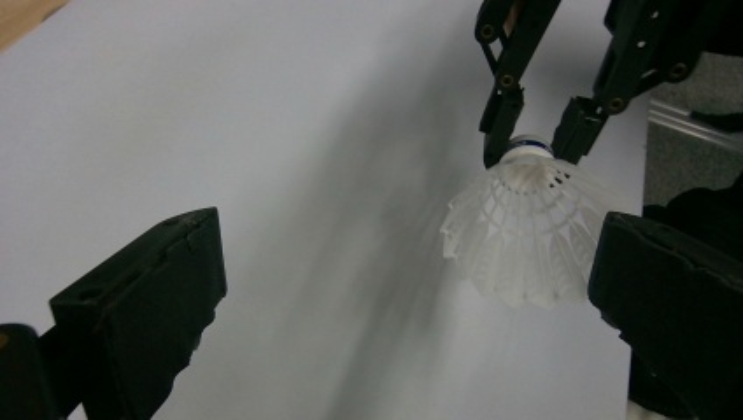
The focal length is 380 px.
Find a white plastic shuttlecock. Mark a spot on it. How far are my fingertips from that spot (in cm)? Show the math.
Where the fingertips would meet: at (403, 235), depth ≈ 11.4 cm
White plastic shuttlecock: at (524, 219), depth ≈ 16.4 cm
Ahead = object depth - fingertip depth = 16.4 - 11.4 = 5.0 cm
Right of the fingertips ≈ 5.6 cm
Down from the fingertips ≈ -0.3 cm
Total distance = √(ahead² + right² + down²) = √(5.0² + 5.6² + (-0.3)²) = 7.5 cm
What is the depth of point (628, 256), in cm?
7.8
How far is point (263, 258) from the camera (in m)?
0.232
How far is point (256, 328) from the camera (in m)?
0.213
